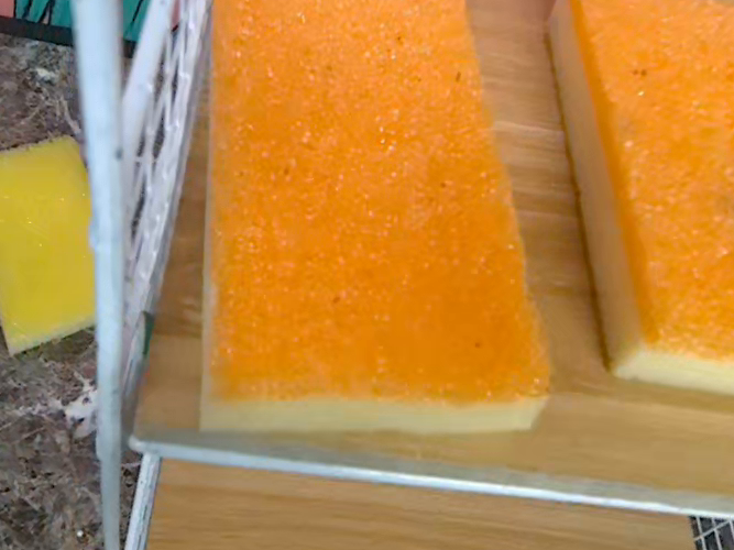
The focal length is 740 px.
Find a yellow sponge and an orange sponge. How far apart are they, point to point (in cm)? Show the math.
Yellow sponge: at (24, 186), depth ≈ 43.7 cm
Orange sponge: at (369, 315), depth ≈ 15.0 cm
Difference in the image plane ≈ 18.8 cm
Depth difference = 43.7 − 15.0 = 28.7 cm
Total distance = √(difference in the image plane² + depth difference²) = √(18.8² + 28.7²) = 34.3 cm
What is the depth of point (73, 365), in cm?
40.6
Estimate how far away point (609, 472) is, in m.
0.157
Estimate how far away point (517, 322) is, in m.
0.153
